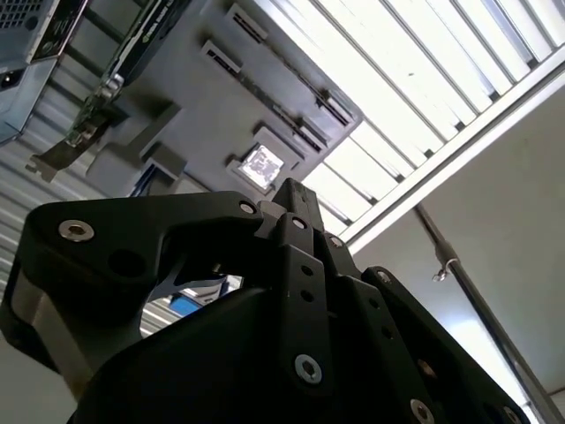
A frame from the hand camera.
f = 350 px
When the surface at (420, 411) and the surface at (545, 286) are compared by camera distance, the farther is the surface at (545, 286).
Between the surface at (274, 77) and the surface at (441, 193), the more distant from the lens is the surface at (441, 193).
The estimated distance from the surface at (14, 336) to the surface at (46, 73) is 33.6 centimetres.
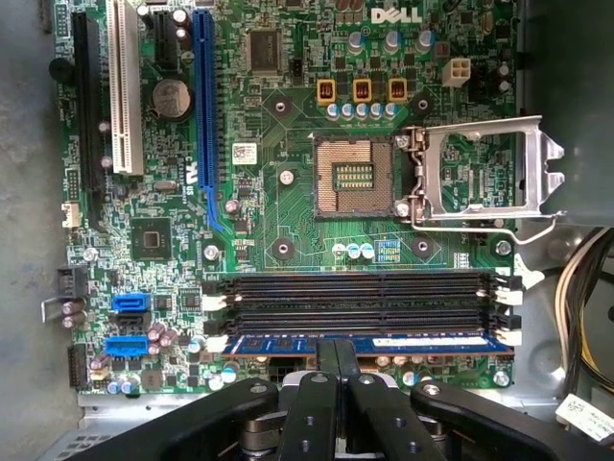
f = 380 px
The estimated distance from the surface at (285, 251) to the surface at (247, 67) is 9.9 centimetres.
